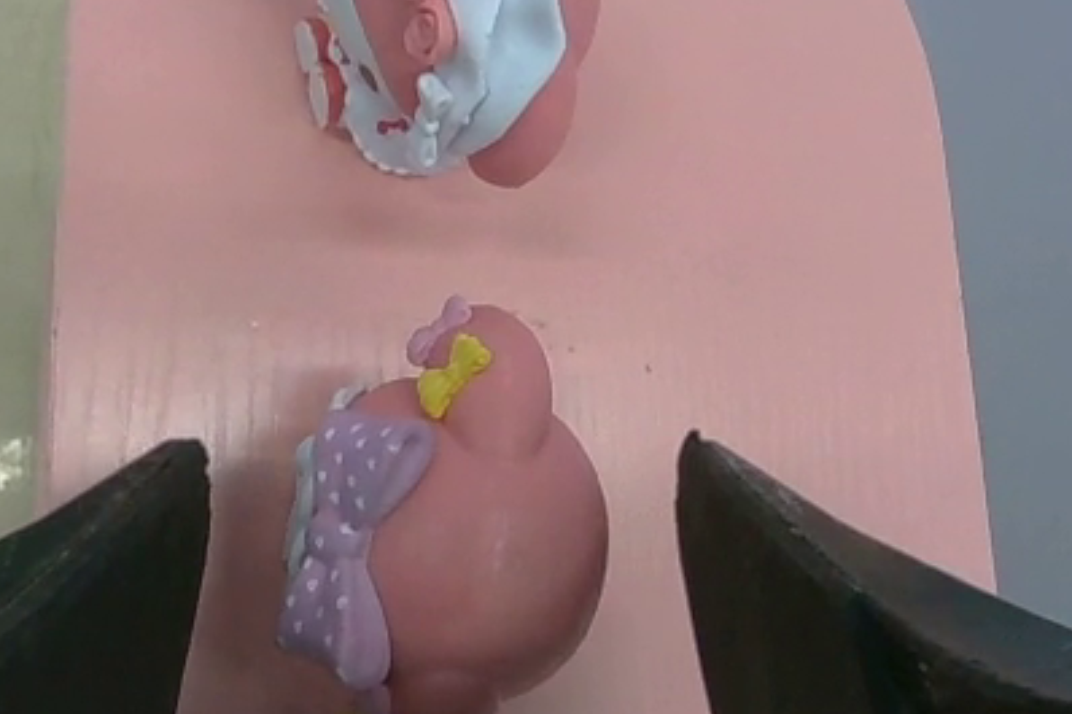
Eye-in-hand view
gripper aperture needed for the small pink plastic figurine located at <445, 529>, in m?
Around 0.04 meters.
I'm wondering how far the small pink plastic figurine located at <445, 529> is from the pink toy located at <445, 39>. Measure in m.
Around 0.06 meters.
